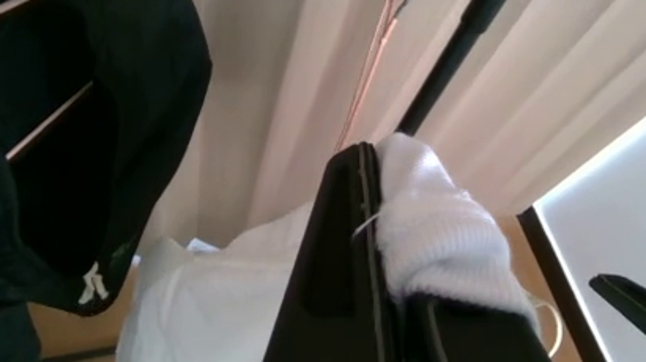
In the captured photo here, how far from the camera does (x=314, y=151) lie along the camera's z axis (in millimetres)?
1050

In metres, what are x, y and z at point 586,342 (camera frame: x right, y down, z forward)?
(0.794, 0.484, 1.506)

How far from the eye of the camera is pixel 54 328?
1.265 meters

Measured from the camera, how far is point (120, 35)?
18.64 inches

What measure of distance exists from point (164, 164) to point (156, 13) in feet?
0.643

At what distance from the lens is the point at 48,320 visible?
49.88 inches

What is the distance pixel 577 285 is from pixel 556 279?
64mm

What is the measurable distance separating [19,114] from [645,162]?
138.6 cm

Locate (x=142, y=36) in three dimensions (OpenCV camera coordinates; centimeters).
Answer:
(-17.1, -13.9, 49.7)

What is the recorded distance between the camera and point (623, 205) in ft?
4.549

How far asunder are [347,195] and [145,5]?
441 millimetres

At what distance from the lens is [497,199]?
1360 mm

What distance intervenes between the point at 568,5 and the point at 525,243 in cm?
102.4

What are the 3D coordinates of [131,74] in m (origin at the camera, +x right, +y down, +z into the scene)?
(-0.186, -0.105, 0.511)

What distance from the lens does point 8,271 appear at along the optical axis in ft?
1.222

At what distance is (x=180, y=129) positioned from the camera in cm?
62.4

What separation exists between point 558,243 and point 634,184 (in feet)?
1.184

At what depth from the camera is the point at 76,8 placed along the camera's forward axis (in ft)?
1.408
